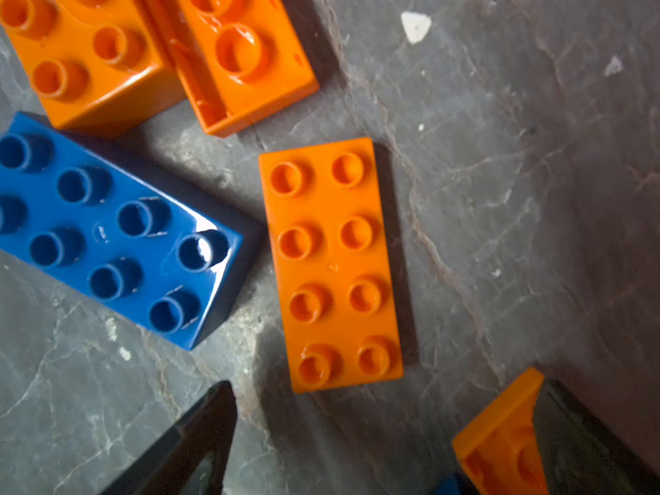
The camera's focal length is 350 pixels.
Q1. When the blue brick @ (120,230) is pulled away from the orange plastic brick @ (320,182), which side of the blue brick @ (120,230) goes first, left or right?
A1. left

Q2. Is the blue brick @ (120,230)'s pixel x-coordinate less than half the image width?
A2. yes

